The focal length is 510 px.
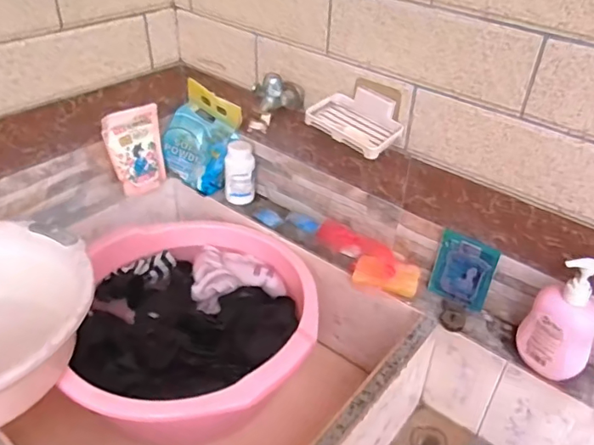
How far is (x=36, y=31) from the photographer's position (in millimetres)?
801

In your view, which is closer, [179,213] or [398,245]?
[398,245]

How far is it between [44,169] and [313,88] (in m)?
0.481

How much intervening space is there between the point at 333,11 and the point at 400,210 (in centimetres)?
31.9

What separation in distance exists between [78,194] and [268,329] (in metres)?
0.460

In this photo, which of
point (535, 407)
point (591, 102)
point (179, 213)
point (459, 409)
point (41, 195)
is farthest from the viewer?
point (179, 213)

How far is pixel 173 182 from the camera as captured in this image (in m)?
1.095

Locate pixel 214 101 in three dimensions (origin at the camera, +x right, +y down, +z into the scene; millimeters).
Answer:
(-159, -235, 1009)

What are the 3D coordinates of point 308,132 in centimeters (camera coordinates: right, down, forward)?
(2.0, -15.6, 88.6)

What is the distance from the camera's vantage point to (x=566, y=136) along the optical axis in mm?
595

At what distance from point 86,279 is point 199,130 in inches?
17.20

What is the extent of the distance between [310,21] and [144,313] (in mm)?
541

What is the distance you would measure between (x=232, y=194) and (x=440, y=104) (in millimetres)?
461

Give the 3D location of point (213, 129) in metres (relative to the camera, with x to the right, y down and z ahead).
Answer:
(-0.161, -0.181, 1.012)

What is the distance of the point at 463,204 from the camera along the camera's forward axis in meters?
0.738

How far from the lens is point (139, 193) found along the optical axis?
1.044m

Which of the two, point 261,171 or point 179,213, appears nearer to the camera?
point 261,171

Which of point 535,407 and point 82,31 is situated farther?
point 82,31

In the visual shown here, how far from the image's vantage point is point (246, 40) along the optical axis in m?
0.886

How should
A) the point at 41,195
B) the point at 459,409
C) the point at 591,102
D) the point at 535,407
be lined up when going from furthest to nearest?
1. the point at 41,195
2. the point at 459,409
3. the point at 535,407
4. the point at 591,102

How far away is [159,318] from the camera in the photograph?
2.865 feet

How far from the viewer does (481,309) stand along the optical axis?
2.602 ft

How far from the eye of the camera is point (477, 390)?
78.2 cm
